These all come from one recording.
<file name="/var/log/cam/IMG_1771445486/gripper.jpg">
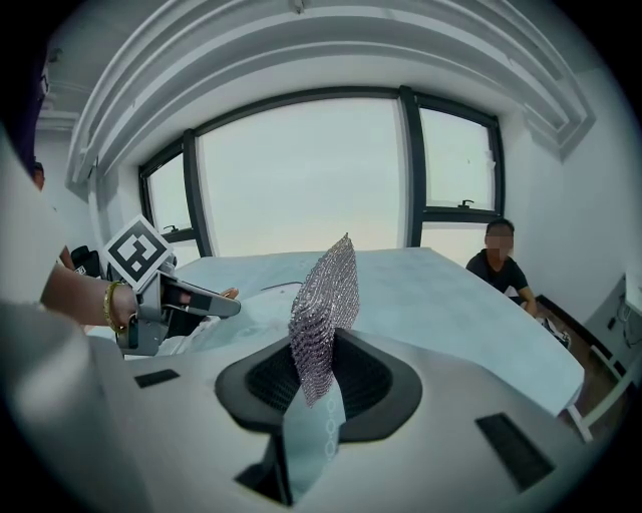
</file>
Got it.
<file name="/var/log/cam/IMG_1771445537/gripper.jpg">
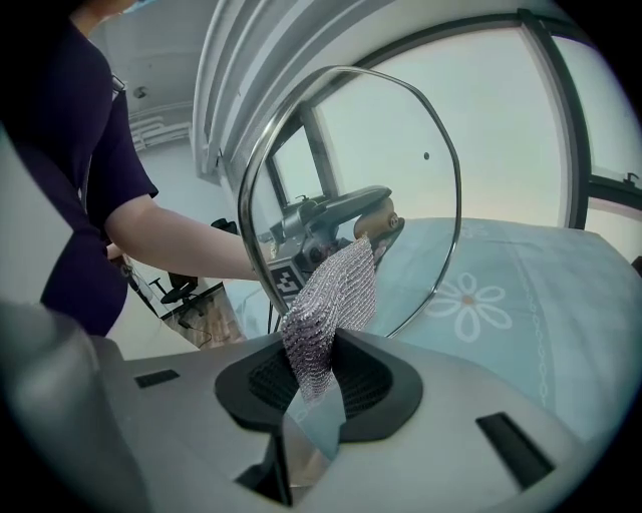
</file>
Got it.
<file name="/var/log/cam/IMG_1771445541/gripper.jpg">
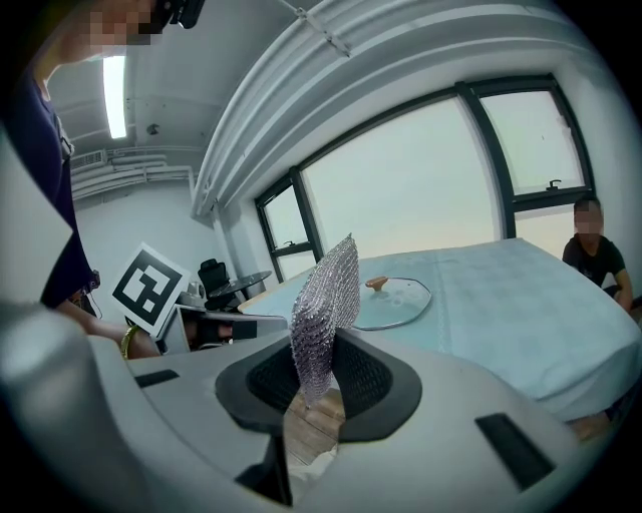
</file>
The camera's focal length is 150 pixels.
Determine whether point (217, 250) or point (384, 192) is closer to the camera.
Point (384, 192).
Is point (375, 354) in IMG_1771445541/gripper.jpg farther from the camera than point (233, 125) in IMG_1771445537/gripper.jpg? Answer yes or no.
No.
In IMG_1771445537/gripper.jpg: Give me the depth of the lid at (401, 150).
78.6 cm.
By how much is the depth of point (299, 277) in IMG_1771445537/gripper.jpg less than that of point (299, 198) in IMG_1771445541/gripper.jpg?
146.7 cm.
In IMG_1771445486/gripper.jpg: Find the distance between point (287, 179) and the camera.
99.3 cm.
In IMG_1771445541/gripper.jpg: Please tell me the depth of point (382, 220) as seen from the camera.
123.4 cm.
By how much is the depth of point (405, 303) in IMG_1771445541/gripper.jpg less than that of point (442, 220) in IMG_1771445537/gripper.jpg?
12.3 cm.
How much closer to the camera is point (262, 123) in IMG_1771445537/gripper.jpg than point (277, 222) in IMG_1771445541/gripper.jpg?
99.1 cm.
